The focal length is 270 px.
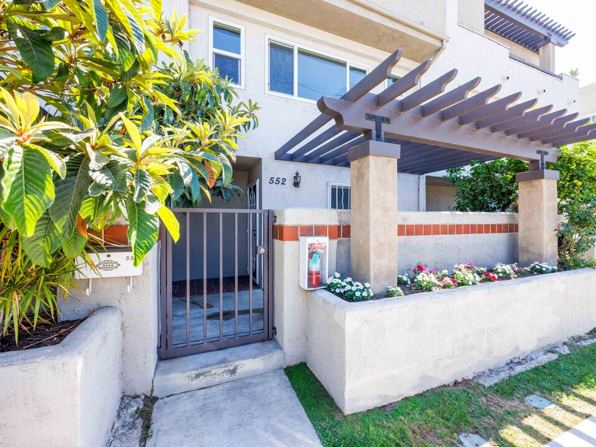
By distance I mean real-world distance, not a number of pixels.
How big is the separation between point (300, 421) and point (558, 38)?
17828 mm

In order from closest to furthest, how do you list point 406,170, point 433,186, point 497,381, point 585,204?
point 497,381 → point 585,204 → point 406,170 → point 433,186

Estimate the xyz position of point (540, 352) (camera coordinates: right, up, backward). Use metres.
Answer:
(3.83, -2.04, -4.04)

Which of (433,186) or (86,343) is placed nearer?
(86,343)

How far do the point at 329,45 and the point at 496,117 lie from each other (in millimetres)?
4734

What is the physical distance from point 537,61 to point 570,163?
12.5 m

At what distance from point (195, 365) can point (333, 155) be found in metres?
4.91

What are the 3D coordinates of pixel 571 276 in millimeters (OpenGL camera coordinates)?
(4714, -910, -4375)

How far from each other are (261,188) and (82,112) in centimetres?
412

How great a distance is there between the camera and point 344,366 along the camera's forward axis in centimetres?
288

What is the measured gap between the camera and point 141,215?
169cm

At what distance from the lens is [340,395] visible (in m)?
2.97

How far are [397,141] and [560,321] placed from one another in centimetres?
437

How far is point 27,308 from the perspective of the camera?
228cm

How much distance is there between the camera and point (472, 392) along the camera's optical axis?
323 centimetres

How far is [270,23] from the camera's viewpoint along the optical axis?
6334mm

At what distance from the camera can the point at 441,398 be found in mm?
3116

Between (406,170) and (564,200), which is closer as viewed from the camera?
(564,200)

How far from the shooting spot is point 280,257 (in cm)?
388

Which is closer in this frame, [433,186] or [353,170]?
[353,170]

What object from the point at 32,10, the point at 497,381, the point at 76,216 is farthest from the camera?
the point at 497,381

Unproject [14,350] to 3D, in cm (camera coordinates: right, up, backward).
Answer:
(-219, -98, -220)

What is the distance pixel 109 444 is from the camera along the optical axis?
2.58m
